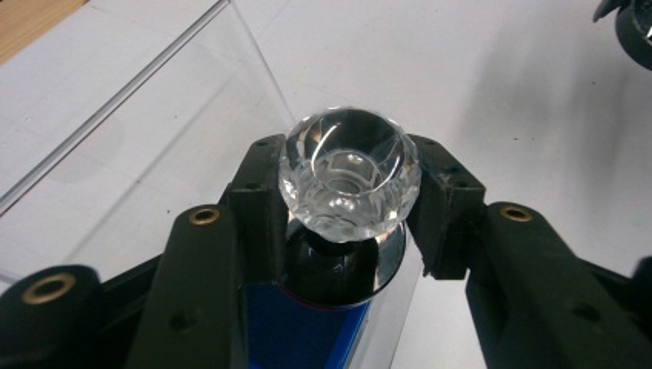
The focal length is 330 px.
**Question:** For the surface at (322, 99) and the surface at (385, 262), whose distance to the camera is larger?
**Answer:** The surface at (322, 99).

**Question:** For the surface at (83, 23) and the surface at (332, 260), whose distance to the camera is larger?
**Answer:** The surface at (83, 23).

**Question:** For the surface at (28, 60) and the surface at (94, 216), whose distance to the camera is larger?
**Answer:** The surface at (28, 60).

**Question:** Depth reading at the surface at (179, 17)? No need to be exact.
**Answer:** About 284 millimetres.

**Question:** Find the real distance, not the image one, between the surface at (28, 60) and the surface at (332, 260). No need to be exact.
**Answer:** About 298 millimetres.

